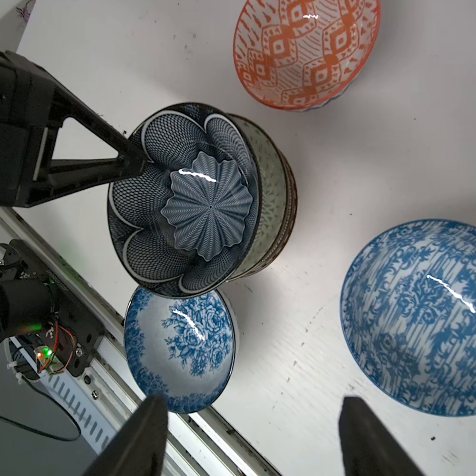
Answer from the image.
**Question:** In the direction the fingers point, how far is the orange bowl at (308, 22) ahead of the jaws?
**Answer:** 27.8 cm

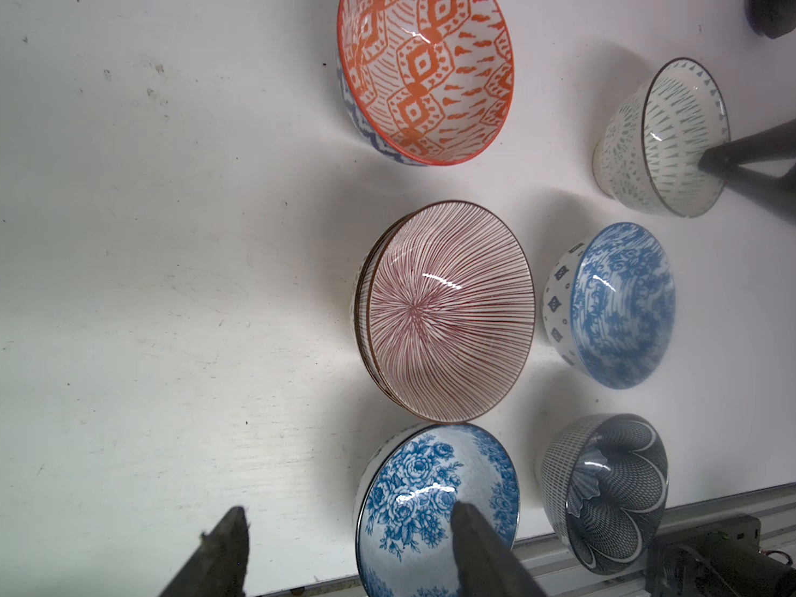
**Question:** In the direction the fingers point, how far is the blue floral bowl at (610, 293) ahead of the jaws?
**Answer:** 23.2 cm

